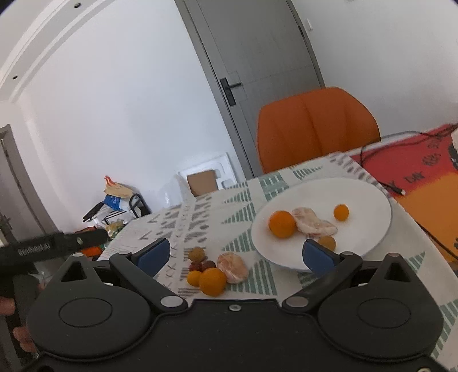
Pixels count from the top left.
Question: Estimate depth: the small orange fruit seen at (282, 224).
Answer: Looks like 0.300 m.

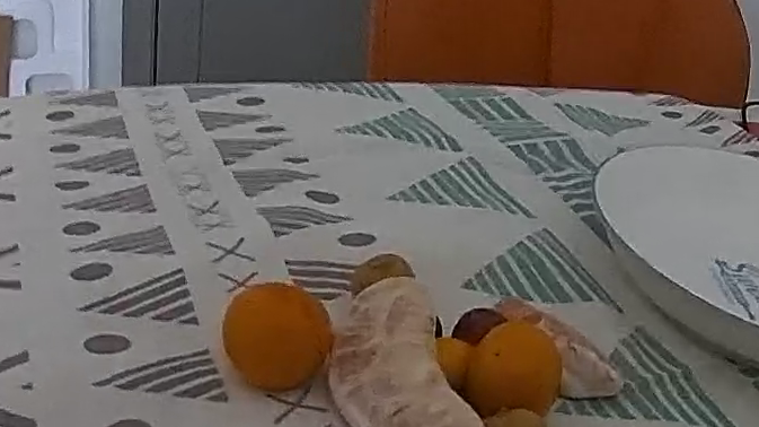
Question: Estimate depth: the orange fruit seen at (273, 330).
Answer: Looks like 0.301 m.

